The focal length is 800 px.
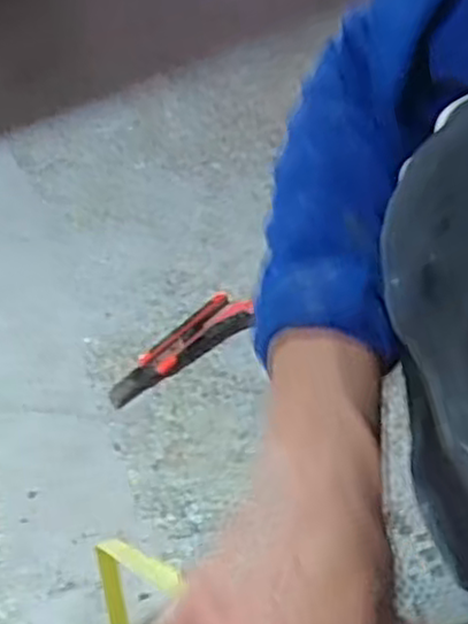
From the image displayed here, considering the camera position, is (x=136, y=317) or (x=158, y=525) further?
(x=136, y=317)

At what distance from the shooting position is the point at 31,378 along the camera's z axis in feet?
2.431

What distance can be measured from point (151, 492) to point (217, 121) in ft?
1.960

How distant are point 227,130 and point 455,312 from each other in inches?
33.41

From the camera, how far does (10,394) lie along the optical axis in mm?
721

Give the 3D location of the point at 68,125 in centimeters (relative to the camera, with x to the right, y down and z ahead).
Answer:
(-21.7, -24.4, 105.3)

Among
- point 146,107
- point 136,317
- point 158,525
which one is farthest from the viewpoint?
point 146,107

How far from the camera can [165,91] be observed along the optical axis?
110.8 centimetres

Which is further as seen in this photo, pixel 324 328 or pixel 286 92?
pixel 286 92

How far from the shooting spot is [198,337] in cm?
78.3

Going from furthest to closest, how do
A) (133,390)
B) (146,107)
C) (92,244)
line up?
(146,107) → (92,244) → (133,390)

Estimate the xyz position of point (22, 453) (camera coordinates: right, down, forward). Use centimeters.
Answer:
(-18.1, 12.1, 67.3)

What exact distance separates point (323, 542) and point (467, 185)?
0.144 meters

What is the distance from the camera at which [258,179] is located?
103.0 centimetres

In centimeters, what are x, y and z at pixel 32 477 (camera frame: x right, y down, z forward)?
(-16.7, 13.8, 65.4)

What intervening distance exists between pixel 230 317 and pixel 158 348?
83mm

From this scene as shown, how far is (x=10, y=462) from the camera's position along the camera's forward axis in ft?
2.184

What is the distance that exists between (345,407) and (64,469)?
0.386 m

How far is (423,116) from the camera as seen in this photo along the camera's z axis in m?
0.363

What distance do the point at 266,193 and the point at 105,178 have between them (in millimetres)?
201

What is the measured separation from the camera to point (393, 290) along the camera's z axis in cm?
32.1

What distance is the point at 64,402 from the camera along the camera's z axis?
72.6 centimetres

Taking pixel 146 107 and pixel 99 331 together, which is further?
pixel 146 107
